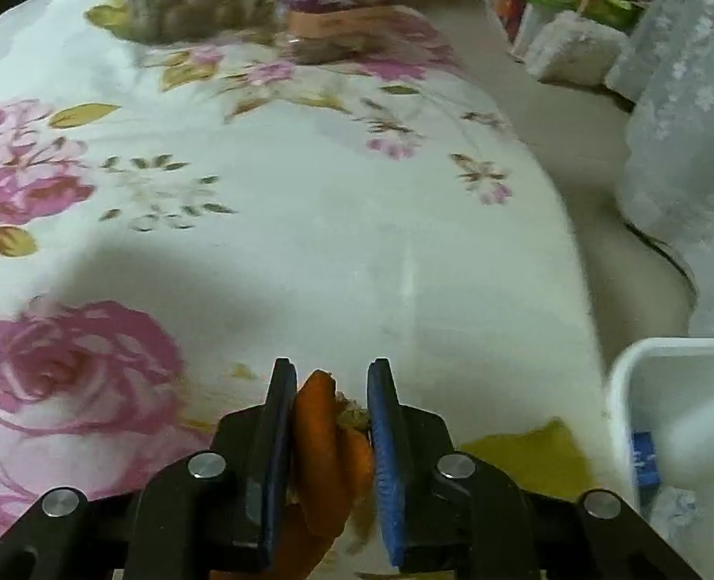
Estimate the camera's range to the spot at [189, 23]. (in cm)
32 centimetres.

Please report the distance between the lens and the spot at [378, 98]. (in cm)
32 centimetres.

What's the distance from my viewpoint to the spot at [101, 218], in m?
0.24 metres.

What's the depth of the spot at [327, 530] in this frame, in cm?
10 centimetres.

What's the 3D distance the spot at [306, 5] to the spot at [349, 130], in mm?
99 millimetres.

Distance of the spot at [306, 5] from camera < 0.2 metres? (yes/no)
No.

